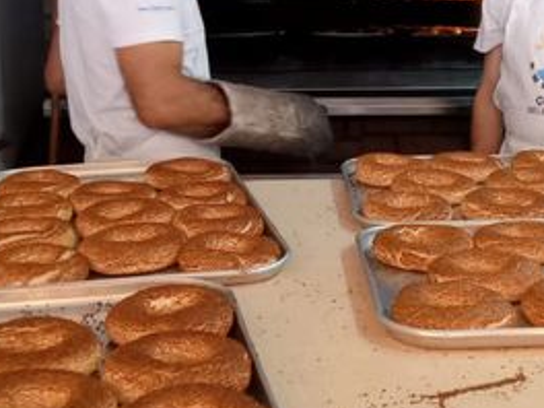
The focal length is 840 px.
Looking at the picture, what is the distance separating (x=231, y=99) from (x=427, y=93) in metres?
0.96

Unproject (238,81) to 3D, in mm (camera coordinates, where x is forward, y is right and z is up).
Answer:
(3062, -123, 448)

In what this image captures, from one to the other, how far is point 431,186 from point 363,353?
0.73 metres

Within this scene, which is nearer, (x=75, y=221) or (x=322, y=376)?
(x=322, y=376)

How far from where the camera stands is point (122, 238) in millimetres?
1462

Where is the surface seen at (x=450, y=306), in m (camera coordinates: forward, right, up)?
(1.15, 0.24, -0.14)

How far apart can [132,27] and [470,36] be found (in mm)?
1611

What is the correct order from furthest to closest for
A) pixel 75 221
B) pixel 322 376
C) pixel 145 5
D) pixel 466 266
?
1. pixel 145 5
2. pixel 75 221
3. pixel 466 266
4. pixel 322 376

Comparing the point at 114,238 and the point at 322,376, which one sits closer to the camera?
the point at 322,376

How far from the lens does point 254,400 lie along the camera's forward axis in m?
0.94

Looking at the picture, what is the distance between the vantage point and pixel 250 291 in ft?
4.25

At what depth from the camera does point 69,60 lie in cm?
231

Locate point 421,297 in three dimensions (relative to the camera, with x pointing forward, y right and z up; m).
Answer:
(1.17, 0.21, -0.13)

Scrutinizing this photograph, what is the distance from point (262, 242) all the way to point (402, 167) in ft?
1.83

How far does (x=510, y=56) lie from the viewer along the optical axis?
97.8 inches

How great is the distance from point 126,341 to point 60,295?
0.20 metres

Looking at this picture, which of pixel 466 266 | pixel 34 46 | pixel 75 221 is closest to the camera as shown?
pixel 466 266

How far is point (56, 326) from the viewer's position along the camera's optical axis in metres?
1.14

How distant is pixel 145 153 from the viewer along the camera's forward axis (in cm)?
228

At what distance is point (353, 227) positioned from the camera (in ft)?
5.22

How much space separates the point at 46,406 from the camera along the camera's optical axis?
39.4 inches

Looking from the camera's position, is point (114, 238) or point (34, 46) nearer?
point (114, 238)

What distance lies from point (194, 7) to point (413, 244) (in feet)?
4.06
